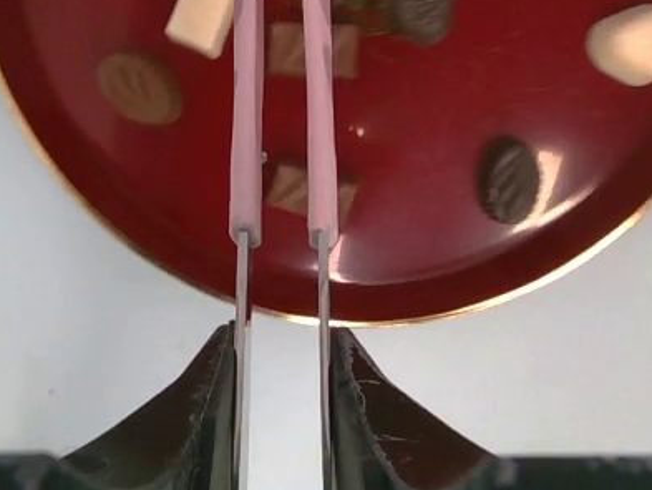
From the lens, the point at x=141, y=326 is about 0.294 metres away.
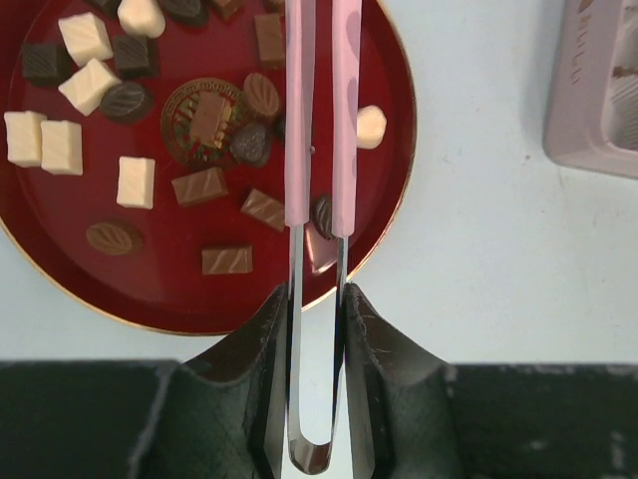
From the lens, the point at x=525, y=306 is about 0.324 metres away.
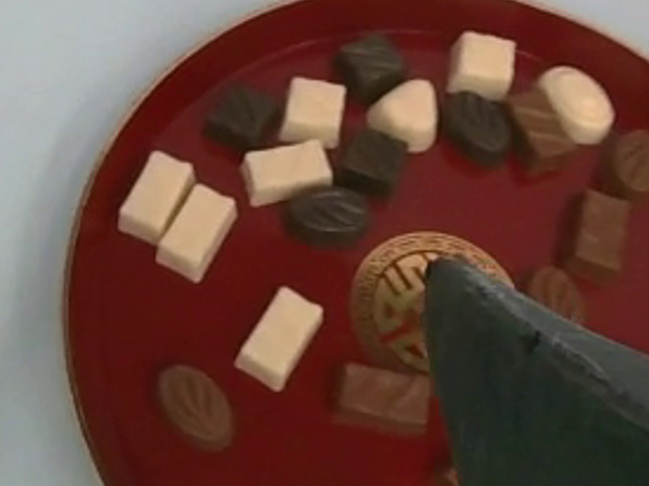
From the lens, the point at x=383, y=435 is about 0.370 metres away.
